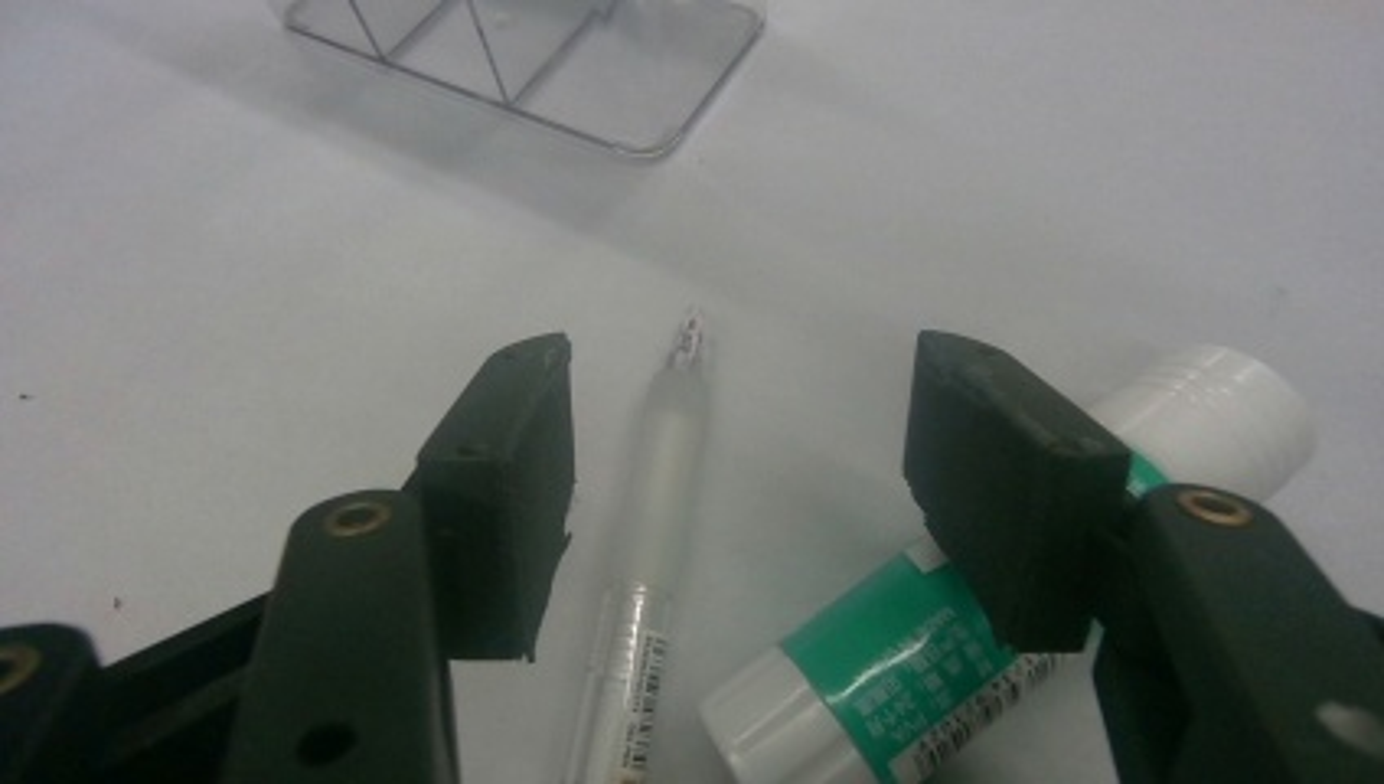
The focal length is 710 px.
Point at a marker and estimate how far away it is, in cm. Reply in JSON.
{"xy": [612, 743], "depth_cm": 10.4}
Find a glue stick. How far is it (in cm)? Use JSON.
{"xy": [892, 677], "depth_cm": 9.0}
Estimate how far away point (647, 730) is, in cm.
10.7
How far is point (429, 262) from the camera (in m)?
0.157
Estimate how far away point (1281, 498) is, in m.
0.121
